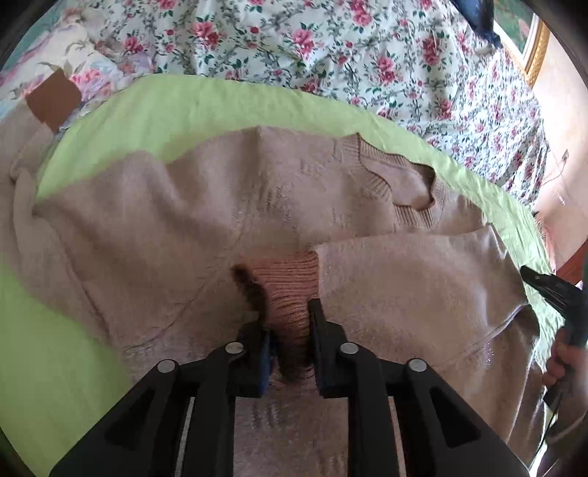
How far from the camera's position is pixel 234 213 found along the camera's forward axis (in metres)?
0.154

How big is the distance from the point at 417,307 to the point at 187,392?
0.164 m

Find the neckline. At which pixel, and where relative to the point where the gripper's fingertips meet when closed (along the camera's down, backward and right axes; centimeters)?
[408,191], offset (-10.2, -11.2, 14.5)

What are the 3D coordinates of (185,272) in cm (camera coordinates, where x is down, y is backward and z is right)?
(1.6, -12.8, -6.3)

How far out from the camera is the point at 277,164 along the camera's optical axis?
0.174 meters

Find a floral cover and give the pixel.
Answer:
(367,48)

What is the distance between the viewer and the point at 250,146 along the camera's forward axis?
0.170 meters

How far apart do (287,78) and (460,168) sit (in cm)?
40.2

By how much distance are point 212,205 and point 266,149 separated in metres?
0.065

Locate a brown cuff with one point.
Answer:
(53, 98)

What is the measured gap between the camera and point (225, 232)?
147 mm

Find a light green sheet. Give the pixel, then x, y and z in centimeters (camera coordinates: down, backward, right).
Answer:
(220,106), at (-16.7, -22.6, -8.1)

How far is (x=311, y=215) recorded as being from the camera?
0.171 m

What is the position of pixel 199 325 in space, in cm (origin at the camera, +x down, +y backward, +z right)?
(4.5, -11.6, -5.0)

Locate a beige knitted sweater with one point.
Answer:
[154,219]

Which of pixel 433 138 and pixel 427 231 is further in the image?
pixel 433 138

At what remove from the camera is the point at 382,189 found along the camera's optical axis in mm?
213

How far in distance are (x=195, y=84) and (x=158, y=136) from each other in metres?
0.130

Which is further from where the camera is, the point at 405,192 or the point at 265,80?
the point at 265,80

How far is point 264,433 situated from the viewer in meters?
0.090

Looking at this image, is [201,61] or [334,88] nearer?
[201,61]

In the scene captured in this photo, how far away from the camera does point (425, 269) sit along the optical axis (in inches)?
6.86
